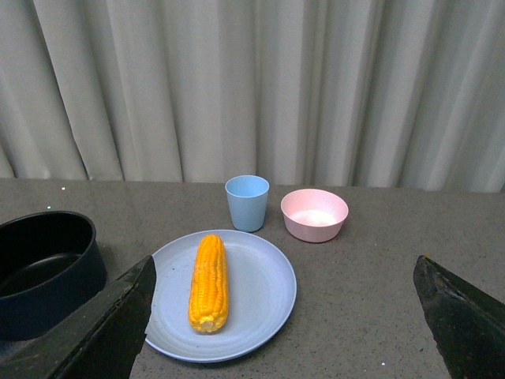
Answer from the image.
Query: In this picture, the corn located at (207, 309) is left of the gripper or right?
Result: left
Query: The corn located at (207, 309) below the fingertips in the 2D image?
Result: Yes.
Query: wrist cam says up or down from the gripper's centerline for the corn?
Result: Down.
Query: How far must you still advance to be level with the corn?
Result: It's 17.5cm.
